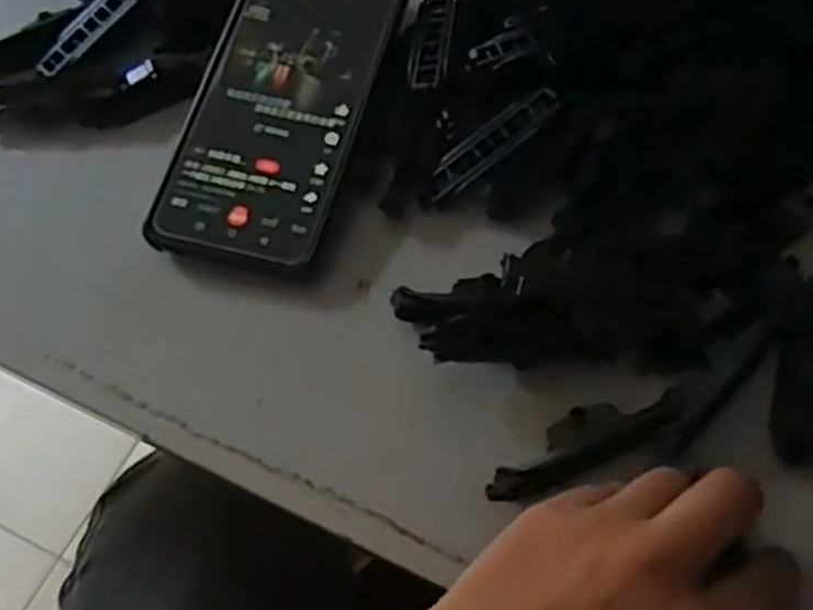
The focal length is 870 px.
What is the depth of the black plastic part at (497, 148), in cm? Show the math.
Endpoints: (428, 196), (558, 95)
Real span ~ 7.5 cm
Span in pixels = sqrt((558 - 428)**2 + (196 - 95)**2) = 165 px
Depth = focal length * real span / span in pixels = 870 * 7.5 / 165 = 39.5 cm
